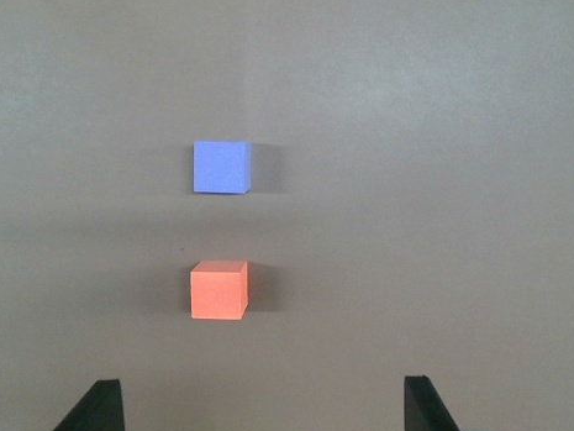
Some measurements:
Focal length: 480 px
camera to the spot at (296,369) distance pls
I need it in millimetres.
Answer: I'd say 664mm.
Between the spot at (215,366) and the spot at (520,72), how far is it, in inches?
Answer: Looks like 21.9in.
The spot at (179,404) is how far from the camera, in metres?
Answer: Maybe 0.683m.
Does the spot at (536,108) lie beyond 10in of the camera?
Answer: yes
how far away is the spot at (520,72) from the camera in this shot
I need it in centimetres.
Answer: Its depth is about 57.9cm.
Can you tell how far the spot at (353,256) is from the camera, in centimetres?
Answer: Looks like 63.1cm.
